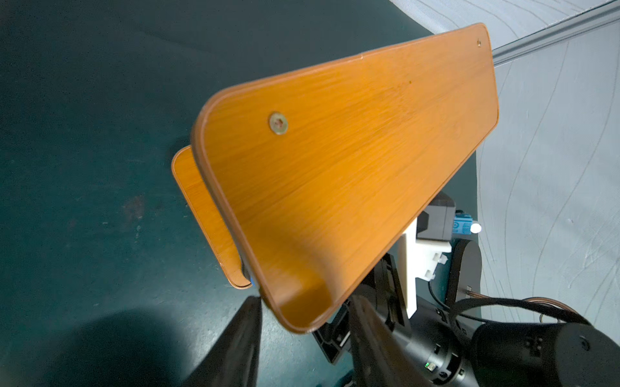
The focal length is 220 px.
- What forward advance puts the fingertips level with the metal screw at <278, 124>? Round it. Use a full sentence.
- Measured along the approach axis, the fingertips are short of the metal screw at <278, 124> by 2 centimeters.
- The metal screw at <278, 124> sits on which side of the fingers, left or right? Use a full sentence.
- In the photo, the metal screw at <278, 124> is found to the left of the gripper.
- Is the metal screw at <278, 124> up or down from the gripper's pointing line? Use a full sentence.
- For pointing at the metal screw at <278, 124>, the required vertical shift in the gripper frame is up.
